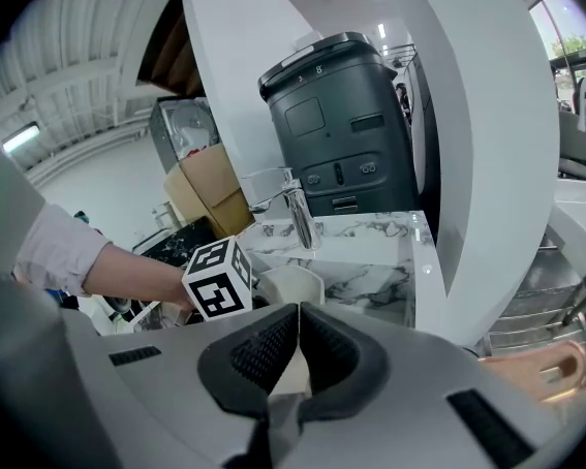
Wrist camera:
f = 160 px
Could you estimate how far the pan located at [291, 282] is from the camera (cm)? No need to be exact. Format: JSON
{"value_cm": 34}
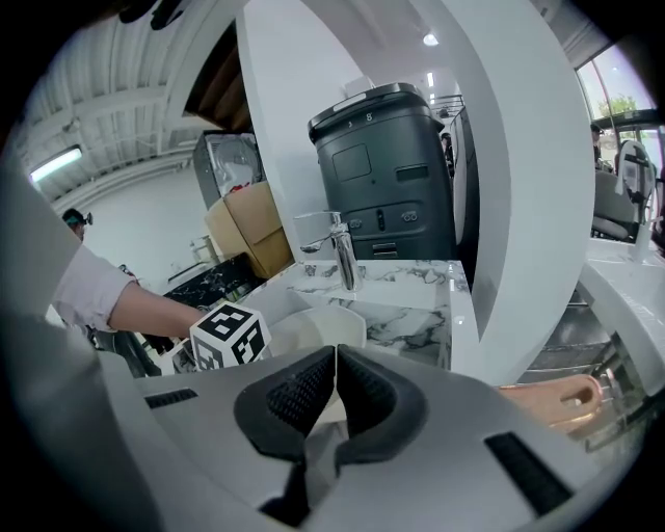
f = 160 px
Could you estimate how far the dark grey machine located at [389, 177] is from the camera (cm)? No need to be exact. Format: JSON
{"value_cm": 54}
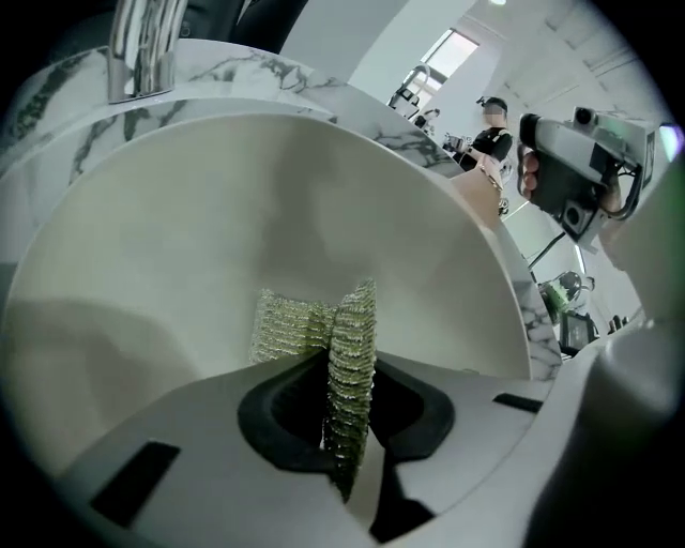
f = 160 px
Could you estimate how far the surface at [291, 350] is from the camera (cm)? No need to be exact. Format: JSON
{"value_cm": 10}
